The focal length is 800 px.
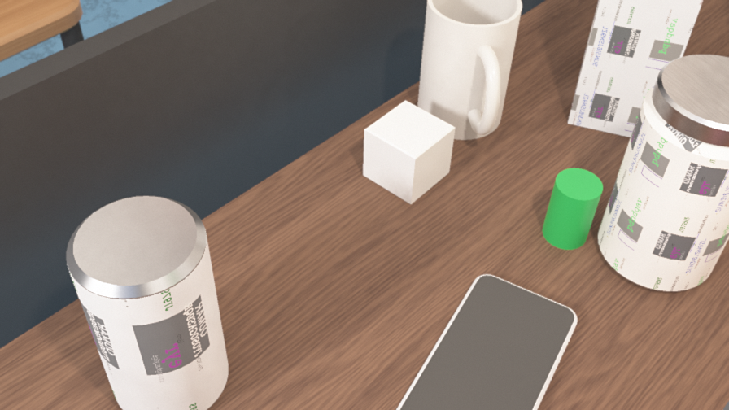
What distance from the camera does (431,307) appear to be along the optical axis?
51.2 centimetres

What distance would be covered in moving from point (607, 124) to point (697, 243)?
17.2 centimetres

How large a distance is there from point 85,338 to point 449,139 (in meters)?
0.28

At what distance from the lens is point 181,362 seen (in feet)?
1.34

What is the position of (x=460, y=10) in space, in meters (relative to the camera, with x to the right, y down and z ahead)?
(0.074, -0.151, 0.621)

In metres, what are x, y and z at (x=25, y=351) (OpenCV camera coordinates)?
(-0.204, 0.088, 0.481)

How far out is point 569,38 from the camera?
0.73 m

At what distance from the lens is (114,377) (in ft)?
1.38

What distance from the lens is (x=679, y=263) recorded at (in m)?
0.50

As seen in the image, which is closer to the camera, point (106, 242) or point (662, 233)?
point (106, 242)

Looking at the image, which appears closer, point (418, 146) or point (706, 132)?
point (706, 132)

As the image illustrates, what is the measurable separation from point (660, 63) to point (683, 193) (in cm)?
16.0

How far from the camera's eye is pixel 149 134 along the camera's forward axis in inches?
22.09

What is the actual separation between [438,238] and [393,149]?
69 millimetres

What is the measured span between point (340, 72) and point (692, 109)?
1.077ft

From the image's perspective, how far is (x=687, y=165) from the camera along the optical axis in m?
0.45

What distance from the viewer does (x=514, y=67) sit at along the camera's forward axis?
2.297 feet

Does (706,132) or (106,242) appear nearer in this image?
(106,242)

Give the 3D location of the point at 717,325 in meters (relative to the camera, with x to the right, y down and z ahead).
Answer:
(0.224, 0.077, 0.508)

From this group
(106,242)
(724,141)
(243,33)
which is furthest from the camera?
(243,33)

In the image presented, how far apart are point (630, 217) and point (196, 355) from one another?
10.85 inches

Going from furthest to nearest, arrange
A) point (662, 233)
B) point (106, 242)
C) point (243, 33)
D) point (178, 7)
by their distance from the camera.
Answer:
point (243, 33)
point (178, 7)
point (662, 233)
point (106, 242)

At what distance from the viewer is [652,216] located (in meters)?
0.48
